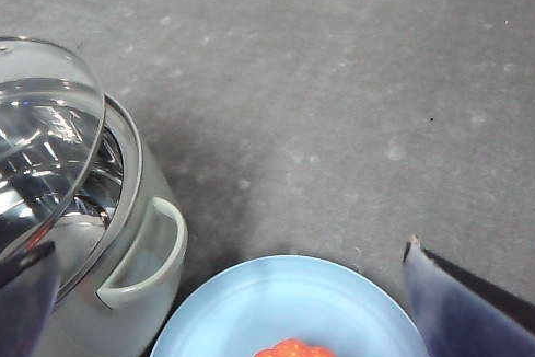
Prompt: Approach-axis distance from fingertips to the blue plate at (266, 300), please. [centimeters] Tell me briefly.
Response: 20.9 cm.

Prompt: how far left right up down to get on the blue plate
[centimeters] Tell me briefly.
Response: Just 2.7 cm to the right and 17.4 cm down.

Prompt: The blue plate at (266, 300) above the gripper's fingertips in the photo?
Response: No.

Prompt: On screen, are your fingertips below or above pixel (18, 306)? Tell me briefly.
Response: In the photo, the fingertips are above pixel (18, 306).

